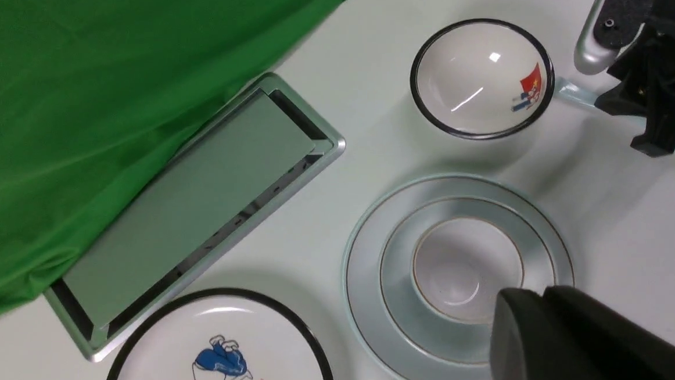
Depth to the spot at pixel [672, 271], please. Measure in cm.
41.3

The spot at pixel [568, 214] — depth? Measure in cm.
43.7

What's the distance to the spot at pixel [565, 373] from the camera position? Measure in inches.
3.4

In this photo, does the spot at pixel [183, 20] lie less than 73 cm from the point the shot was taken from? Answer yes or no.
Yes

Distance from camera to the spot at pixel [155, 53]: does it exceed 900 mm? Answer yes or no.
No

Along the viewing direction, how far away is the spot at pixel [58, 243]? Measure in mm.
465

